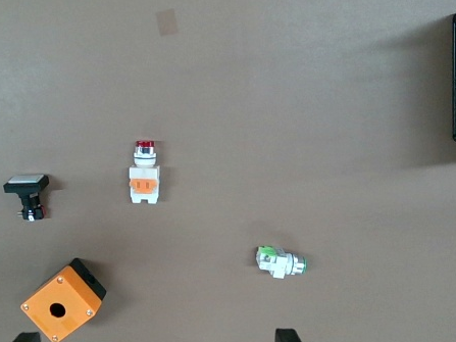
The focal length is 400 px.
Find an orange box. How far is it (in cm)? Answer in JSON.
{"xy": [67, 300], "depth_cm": 51.8}
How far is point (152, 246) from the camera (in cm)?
56.5
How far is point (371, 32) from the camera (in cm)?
48.7
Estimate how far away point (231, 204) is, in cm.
54.5
